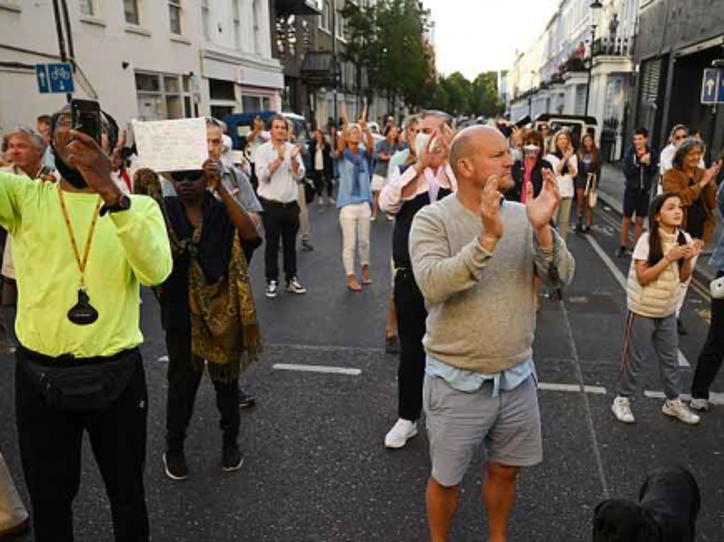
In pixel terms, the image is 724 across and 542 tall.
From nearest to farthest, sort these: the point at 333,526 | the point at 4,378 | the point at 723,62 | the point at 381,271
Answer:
the point at 333,526
the point at 4,378
the point at 381,271
the point at 723,62

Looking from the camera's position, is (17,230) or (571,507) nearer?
(17,230)

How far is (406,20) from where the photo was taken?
119ft

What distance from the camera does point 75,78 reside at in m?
14.2

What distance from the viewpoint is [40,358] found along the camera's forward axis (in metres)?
2.26

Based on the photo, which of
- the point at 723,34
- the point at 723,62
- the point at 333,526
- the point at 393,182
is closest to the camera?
the point at 333,526

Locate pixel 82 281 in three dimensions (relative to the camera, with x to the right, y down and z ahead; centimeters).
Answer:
(-97, 4, 221)

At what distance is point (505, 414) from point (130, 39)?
16.8 m

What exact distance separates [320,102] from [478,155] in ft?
121

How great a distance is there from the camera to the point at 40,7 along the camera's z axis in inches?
520

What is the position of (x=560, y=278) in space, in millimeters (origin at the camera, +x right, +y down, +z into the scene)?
(763, 29, 2240)

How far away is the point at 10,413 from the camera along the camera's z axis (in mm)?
4353

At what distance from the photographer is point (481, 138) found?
85.9 inches

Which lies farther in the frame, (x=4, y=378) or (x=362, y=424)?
(x=4, y=378)

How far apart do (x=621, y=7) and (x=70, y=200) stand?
1503 inches

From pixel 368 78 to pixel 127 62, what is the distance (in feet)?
84.2

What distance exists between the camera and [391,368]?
502 centimetres

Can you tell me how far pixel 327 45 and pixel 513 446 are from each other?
127 ft

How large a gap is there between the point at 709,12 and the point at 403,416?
17161 mm

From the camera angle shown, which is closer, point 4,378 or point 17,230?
point 17,230

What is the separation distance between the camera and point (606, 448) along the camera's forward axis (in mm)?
3651

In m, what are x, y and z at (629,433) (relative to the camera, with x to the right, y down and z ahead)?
(1.78, 1.08, 3.83)

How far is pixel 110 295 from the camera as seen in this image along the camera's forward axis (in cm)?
226
